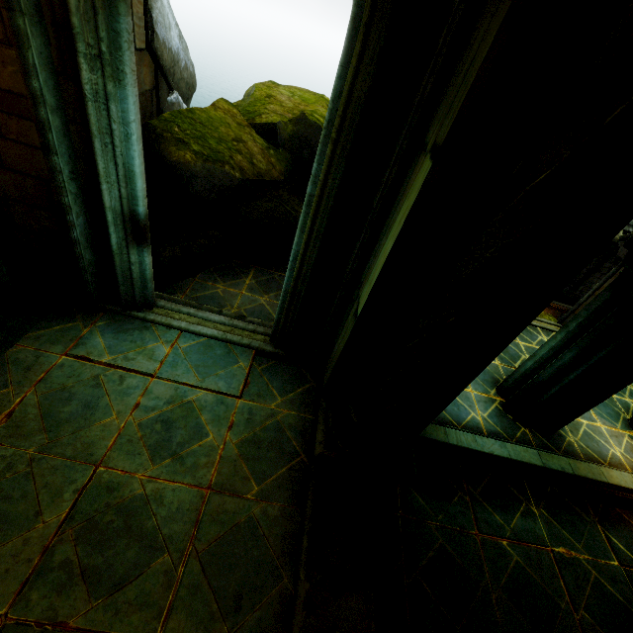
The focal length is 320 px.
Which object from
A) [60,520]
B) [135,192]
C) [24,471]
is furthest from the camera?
[135,192]

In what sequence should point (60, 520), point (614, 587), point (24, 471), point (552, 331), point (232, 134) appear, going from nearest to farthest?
point (60, 520) → point (24, 471) → point (614, 587) → point (232, 134) → point (552, 331)

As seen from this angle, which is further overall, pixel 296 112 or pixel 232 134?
pixel 296 112

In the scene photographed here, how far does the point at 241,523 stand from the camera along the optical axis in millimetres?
3072

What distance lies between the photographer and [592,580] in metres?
4.34

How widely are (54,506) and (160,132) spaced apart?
5974mm

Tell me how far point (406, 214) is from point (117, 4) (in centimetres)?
285

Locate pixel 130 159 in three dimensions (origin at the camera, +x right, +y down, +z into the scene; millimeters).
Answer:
(-1944, -1635, 3301)

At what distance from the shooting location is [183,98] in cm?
991

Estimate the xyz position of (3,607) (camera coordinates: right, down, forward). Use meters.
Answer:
(-2.29, 2.13, 2.31)

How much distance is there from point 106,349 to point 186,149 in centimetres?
402

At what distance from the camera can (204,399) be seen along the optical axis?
155 inches

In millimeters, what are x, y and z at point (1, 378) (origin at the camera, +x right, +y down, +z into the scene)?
(-3470, 681, 3486)

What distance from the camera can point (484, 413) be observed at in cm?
575

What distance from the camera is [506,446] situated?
16.9 ft

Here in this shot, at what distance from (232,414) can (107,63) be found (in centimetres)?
364

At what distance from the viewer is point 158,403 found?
3.76m

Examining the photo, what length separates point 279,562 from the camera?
2932 millimetres

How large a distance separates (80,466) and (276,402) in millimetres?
2119

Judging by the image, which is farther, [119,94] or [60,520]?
[119,94]

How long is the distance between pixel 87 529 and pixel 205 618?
126 centimetres

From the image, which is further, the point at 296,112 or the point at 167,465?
the point at 296,112

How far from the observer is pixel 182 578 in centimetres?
268
